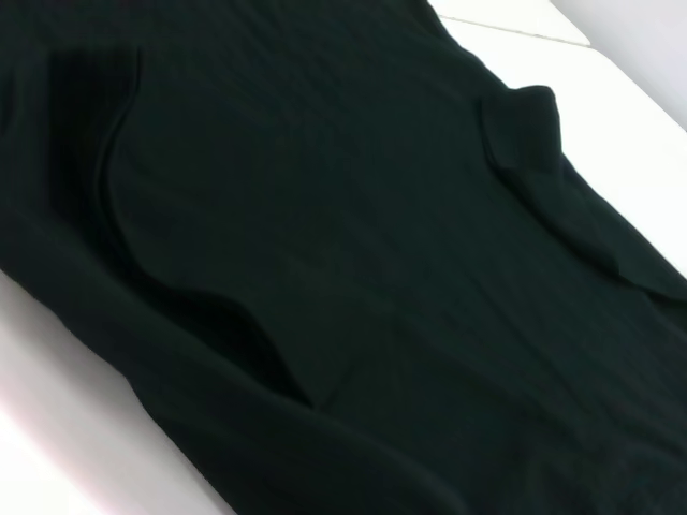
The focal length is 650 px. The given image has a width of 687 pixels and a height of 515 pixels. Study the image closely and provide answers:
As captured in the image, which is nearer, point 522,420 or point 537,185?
point 522,420

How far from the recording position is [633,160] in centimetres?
63.2

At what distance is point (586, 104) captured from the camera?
676 mm

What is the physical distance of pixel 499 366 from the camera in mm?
304

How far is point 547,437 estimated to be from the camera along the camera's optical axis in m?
0.287

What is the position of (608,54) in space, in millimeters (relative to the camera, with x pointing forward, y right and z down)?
(887, 364, -278)

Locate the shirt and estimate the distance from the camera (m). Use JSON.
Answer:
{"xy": [376, 269], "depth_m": 0.305}

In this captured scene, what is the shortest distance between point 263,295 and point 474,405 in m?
0.102

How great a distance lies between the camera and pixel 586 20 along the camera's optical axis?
89.7 cm

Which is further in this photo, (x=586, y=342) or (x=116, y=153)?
(x=586, y=342)

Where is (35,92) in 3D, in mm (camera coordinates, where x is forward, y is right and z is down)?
(259, -118, -66)

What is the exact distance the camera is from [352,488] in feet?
0.704

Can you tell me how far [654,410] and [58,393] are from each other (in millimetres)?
295

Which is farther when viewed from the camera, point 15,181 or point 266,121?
point 266,121

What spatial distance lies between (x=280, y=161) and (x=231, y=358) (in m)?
0.127

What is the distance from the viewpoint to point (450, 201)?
38.5 centimetres

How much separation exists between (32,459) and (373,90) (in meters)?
0.318

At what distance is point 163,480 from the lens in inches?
7.60
